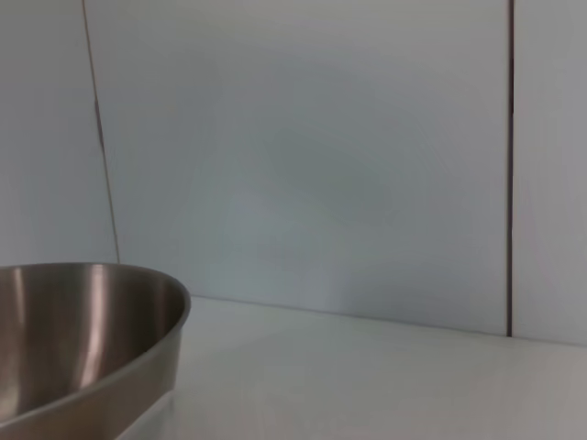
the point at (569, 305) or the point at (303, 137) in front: The point at (569, 305).
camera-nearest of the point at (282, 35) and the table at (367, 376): The table at (367, 376).
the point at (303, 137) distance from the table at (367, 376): 193 mm.
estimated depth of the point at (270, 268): 501 mm.
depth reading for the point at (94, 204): 600 mm.
